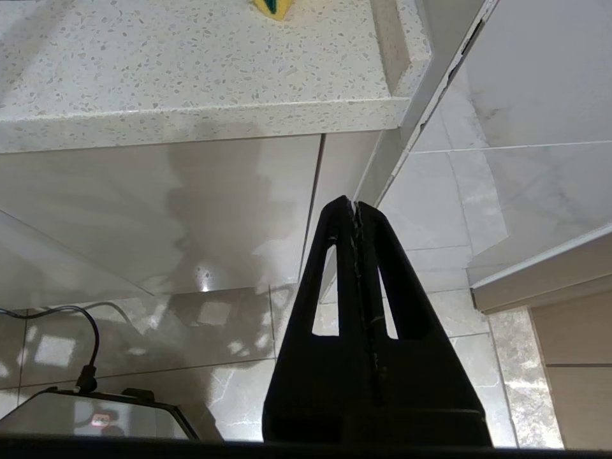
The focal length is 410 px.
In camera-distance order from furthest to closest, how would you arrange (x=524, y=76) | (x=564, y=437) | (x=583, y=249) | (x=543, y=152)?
(x=564, y=437) → (x=583, y=249) → (x=543, y=152) → (x=524, y=76)

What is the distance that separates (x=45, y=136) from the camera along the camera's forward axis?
0.959 feet

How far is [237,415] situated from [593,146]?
960 mm

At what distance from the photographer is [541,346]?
1.004 m

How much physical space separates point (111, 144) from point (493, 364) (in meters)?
1.019

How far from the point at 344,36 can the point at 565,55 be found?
5.87 inches

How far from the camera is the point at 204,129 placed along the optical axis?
304 mm

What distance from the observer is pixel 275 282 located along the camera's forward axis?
3.360 ft

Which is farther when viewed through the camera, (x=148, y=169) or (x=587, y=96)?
(x=148, y=169)

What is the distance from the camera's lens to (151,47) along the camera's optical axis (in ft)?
0.968

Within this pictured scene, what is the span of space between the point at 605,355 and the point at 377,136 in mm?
787

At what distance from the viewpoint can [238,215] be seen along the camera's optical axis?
54.5cm

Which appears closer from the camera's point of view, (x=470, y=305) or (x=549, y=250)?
(x=549, y=250)

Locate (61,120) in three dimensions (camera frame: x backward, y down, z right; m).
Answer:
(-0.276, -0.073, -0.164)

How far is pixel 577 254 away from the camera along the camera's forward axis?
70.2cm

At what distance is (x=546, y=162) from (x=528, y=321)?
2.570ft

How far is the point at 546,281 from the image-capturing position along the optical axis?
78.9cm

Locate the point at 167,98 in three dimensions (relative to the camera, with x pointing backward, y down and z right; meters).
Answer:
(-0.282, -0.090, -0.095)

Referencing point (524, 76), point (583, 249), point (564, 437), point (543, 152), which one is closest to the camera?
point (524, 76)

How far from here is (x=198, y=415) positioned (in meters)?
1.028

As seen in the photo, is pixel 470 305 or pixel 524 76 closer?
pixel 524 76

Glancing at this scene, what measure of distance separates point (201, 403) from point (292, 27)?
3.185 feet

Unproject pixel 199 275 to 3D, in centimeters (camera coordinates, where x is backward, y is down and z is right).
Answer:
(-85.0, 9.5, -22.0)
